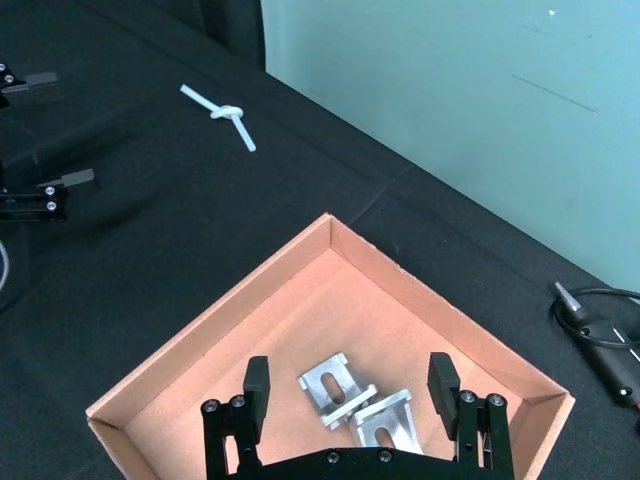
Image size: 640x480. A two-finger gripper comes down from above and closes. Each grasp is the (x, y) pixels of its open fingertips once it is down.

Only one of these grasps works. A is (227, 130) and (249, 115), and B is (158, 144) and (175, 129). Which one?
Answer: A

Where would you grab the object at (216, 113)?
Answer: [[213, 127], [239, 106]]

